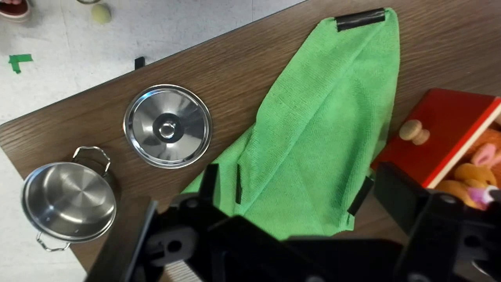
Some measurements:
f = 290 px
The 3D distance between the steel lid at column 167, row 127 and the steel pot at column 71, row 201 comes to 16 centimeters.
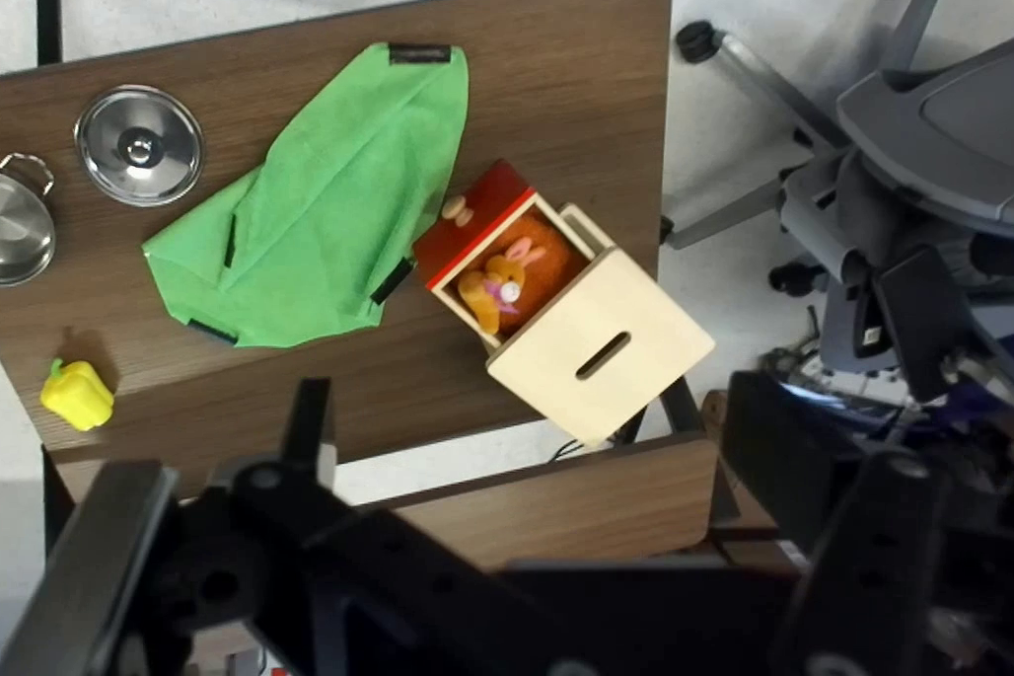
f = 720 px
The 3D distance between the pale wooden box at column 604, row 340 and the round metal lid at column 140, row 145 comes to 40 centimeters.
